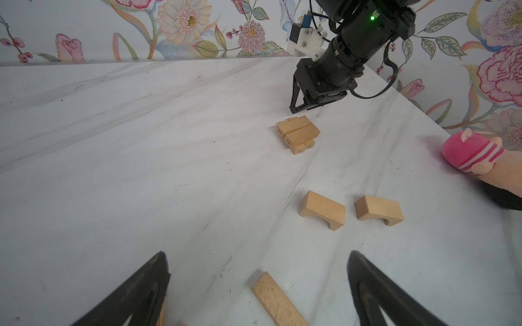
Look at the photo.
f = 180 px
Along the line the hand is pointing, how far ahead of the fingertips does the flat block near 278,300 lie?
Around 0.057 meters
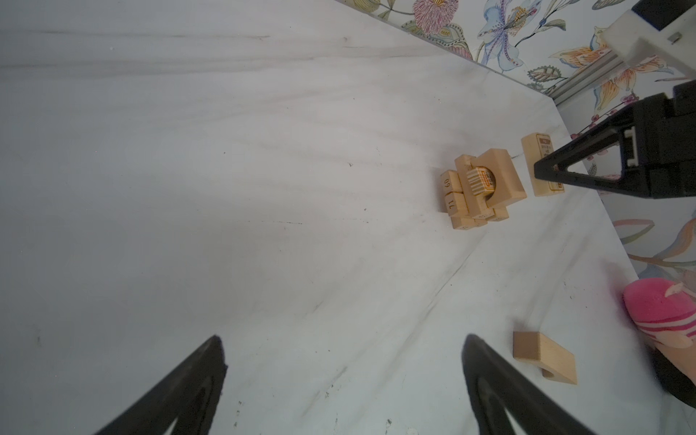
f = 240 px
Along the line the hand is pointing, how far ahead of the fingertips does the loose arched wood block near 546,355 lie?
Around 0.105 meters
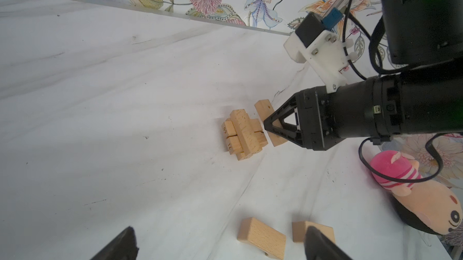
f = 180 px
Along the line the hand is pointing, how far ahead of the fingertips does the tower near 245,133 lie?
Around 0.197 meters
